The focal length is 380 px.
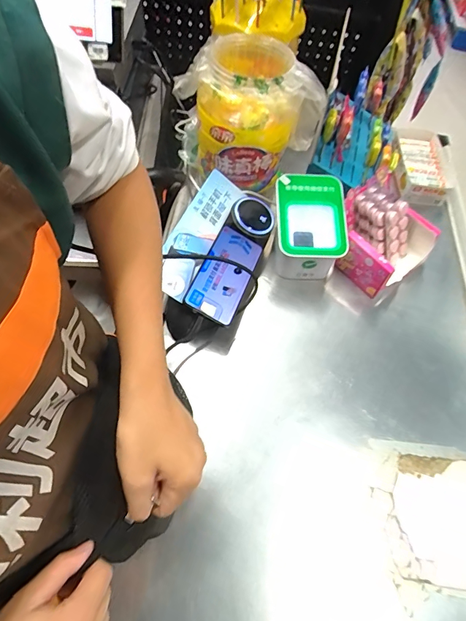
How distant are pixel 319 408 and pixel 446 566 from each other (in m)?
0.219

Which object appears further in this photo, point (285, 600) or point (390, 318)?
point (390, 318)

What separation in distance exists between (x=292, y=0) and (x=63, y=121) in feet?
1.868

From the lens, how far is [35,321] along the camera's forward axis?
0.223 m

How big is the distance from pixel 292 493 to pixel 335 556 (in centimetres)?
7.8

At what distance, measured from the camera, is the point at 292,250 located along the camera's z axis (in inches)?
21.81

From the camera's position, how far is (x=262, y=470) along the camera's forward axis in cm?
47.2

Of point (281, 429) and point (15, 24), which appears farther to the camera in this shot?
point (281, 429)

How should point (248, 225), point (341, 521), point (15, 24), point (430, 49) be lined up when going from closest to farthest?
1. point (15, 24)
2. point (341, 521)
3. point (248, 225)
4. point (430, 49)

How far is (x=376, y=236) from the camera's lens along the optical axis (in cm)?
60.0

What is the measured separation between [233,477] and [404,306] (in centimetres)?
37.3

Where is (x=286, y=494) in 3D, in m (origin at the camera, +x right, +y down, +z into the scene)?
(0.065, 0.222, 0.458)

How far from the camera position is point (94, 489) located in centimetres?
33.8

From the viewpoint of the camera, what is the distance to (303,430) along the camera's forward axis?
1.642 feet

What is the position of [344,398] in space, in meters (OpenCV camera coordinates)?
(0.154, 0.122, 0.527)

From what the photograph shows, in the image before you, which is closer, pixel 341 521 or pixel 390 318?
pixel 341 521

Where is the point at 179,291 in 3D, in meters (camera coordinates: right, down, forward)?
(-0.073, -0.025, 0.516)

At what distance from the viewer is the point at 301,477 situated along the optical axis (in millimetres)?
470

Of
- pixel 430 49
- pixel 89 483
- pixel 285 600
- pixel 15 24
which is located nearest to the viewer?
pixel 15 24

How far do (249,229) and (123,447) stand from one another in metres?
0.399

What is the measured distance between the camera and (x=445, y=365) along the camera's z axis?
21.92 inches

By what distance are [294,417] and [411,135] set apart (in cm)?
64.1

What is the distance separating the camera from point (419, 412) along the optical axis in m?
0.522
